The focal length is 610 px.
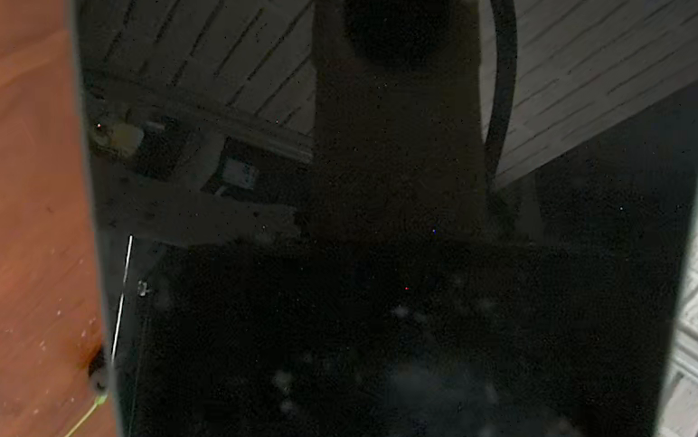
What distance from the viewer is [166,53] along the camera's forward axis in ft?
0.223

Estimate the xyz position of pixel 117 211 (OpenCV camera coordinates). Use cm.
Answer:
(-2.7, -0.1, 7.3)

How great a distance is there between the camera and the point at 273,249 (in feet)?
0.231

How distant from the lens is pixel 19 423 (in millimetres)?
265

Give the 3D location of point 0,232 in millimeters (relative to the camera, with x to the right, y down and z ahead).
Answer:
(-115, 4, 210)

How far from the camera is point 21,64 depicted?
0.186 meters

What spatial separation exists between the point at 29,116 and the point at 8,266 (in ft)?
0.178

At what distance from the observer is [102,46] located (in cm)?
6.9

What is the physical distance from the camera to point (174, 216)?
0.072 metres

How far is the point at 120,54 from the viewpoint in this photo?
6.9cm

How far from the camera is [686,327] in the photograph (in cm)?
66.2

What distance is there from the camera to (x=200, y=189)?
0.071 metres

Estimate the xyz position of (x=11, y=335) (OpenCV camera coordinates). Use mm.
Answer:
(-126, 41, 237)
